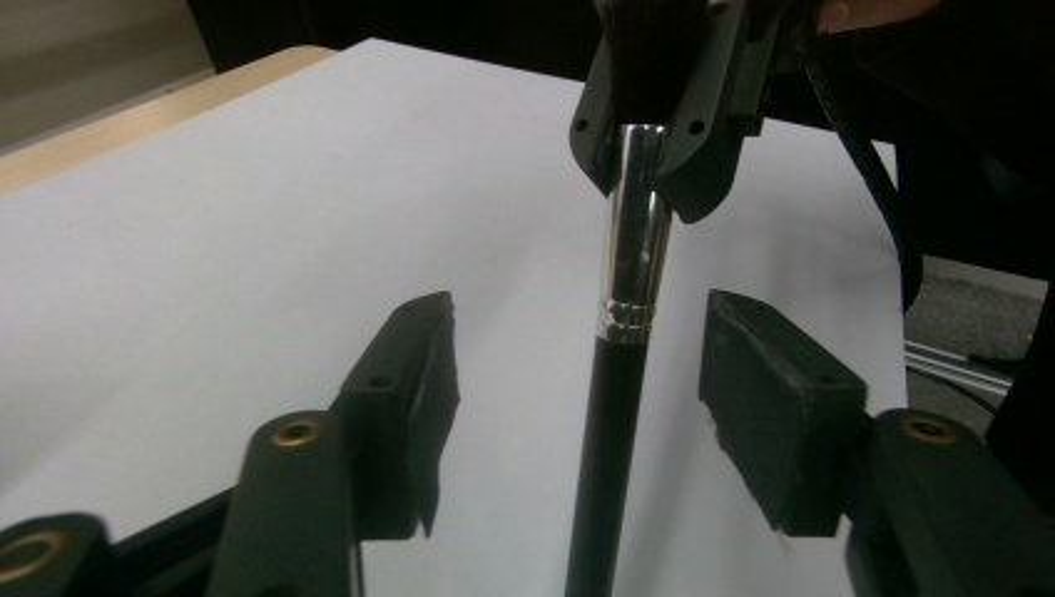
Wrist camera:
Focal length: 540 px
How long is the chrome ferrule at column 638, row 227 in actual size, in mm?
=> Approximately 45 millimetres.
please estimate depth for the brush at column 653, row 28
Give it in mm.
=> That's 109 millimetres.
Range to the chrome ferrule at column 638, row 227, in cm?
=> Around 11.0 centimetres.
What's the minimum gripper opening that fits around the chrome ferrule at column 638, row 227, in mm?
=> About 12 millimetres across.
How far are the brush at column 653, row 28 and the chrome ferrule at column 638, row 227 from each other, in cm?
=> Straight line: 4.1 centimetres.
